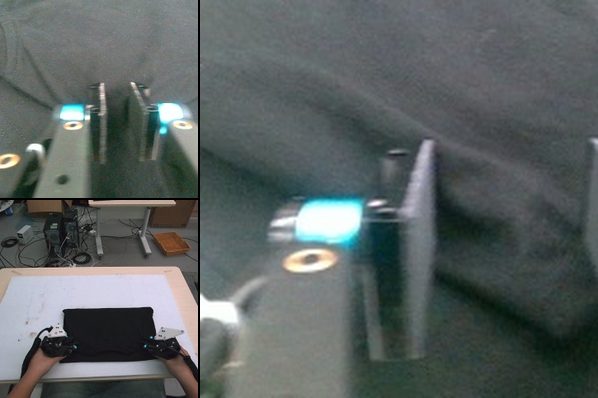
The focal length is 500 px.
Is the camera more than 300 mm away from the point at (208,24)? True or false? false
Let me know the depth of the shirt at pixel (441,40). I need it in millimeters. A rough figure will do. Digits only. 128
What distance separates the shirt at pixel (441,40) from the point at (557,42), in millimeters? A rough figure will do. Digits only. 31
